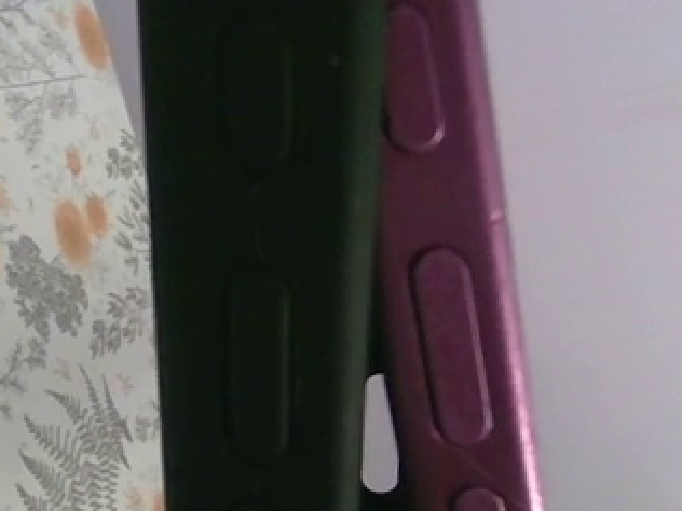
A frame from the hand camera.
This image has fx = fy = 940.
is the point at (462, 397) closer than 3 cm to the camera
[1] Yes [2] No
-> [2] No
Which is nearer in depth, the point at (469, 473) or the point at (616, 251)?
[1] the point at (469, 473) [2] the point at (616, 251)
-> [1] the point at (469, 473)
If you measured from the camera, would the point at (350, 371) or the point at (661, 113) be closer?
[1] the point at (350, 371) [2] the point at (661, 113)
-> [1] the point at (350, 371)
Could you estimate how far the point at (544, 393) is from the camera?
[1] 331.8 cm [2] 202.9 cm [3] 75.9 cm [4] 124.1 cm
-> [3] 75.9 cm
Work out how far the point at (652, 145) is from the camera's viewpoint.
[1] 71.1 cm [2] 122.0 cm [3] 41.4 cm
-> [1] 71.1 cm
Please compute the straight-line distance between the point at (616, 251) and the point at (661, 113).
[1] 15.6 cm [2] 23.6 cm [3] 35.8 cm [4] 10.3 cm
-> [4] 10.3 cm
